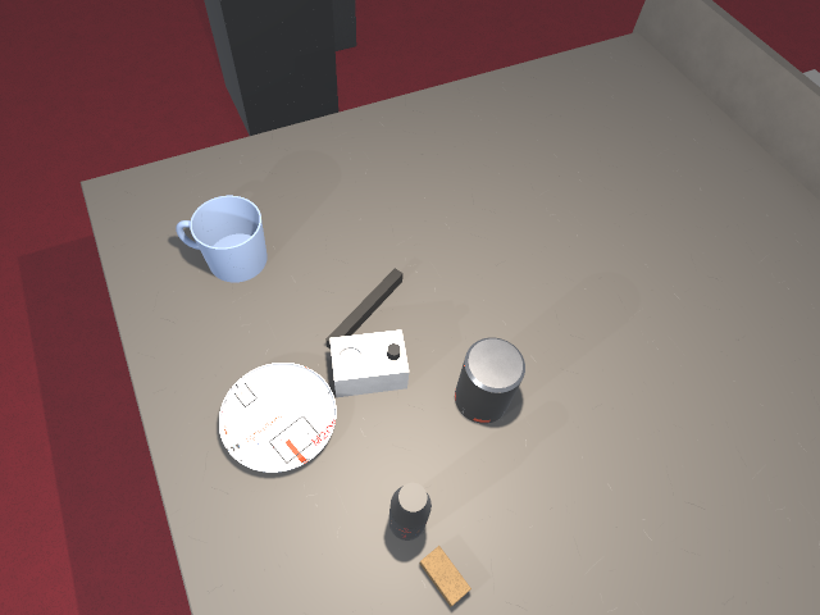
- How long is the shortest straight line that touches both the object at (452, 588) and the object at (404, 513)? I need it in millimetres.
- 24 millimetres.
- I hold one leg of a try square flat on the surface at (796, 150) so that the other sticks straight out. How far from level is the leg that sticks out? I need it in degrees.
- 0°.
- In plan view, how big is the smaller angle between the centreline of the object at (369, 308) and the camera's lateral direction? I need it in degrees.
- 53°.
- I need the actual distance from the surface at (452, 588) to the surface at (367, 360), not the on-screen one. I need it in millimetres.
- 286 millimetres.
